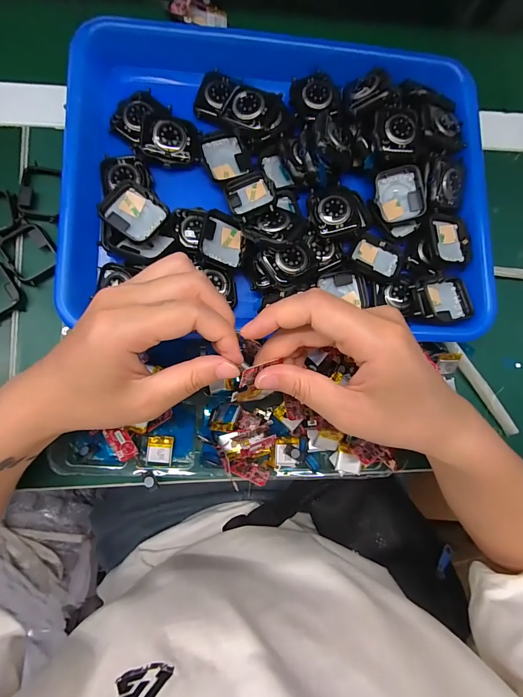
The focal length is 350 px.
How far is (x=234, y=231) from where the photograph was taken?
10.73 inches

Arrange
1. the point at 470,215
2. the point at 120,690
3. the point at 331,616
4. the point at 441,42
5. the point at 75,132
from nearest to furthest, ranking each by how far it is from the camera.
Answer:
1. the point at 120,690
2. the point at 331,616
3. the point at 75,132
4. the point at 470,215
5. the point at 441,42

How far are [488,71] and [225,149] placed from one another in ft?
5.860

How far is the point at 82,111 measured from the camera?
259 millimetres

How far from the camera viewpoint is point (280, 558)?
0.958 ft

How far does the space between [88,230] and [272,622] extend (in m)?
0.299

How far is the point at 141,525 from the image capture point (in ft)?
1.422

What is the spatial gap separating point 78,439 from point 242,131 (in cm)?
26.9

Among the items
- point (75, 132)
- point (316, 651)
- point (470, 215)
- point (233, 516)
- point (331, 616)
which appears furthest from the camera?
point (233, 516)

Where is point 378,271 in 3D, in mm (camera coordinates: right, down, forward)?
(94, -62, 279)

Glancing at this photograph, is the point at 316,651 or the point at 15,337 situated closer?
the point at 316,651

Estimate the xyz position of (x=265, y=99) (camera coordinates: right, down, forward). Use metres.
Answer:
(0.003, -0.191, 0.267)

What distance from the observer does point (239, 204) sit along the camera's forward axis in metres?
0.272

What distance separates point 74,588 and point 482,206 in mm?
969

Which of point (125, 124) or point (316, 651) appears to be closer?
point (316, 651)

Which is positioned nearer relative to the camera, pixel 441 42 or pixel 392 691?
pixel 392 691

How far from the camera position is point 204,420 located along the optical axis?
10.70 inches

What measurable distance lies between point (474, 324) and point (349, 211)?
0.130 m

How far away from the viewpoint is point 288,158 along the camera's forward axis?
0.271 metres

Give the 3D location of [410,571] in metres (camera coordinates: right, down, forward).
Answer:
(0.153, 0.229, 0.358)

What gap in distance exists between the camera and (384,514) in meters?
0.374

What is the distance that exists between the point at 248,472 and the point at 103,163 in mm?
263

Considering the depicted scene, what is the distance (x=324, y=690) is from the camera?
0.180 meters
